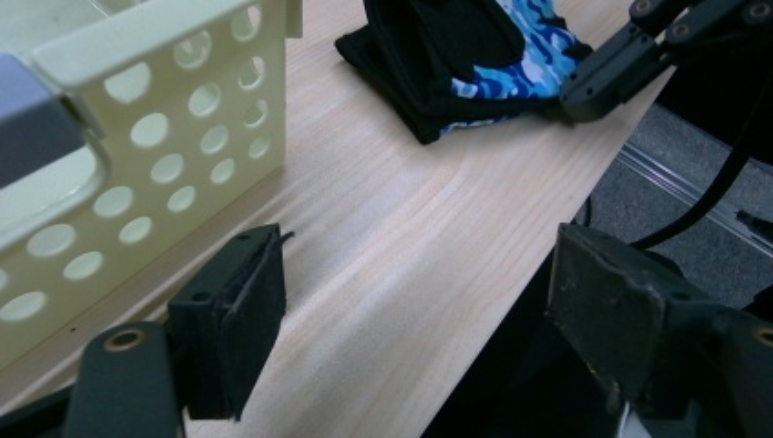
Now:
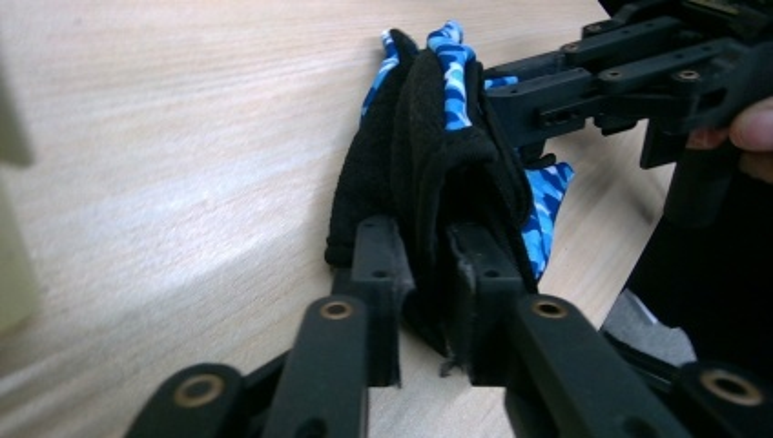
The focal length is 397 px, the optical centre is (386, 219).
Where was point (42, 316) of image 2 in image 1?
[288, 166]
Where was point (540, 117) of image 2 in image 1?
moved
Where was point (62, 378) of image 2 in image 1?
[306, 187]
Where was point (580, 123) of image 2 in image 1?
moved
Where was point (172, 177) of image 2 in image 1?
[317, 101]
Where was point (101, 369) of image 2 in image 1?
[320, 183]
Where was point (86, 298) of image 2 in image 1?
[302, 157]
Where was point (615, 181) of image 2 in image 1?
hidden
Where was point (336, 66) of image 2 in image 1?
hidden
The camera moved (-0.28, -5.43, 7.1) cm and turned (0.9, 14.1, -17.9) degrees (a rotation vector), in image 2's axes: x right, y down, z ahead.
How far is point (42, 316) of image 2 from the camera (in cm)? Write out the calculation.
Same point in image 1: (288, 166)
Lens distortion: small
Corrected for the turn = (288, 166) rotated by (-0.9, -14.1, 17.9) degrees = (200, 122)
Parallax in y = 122 − 316 = -194 px
Pixels from centre = 122 − 219 = -97 px
Depth = (focal length × move down − pixels from centre × move ahead) ÷ parallax = (397 × (-5.43) − (-97) × 7.1) ÷ (-194) = (-2155.71 − (-688.7)) ÷ (-194) = -1467.01 ÷ (-194) = 7.6 cm
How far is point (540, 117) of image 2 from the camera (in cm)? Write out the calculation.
Same point in image 1: it moved, so can't triangulate
Depth ≈ 14.8 cm
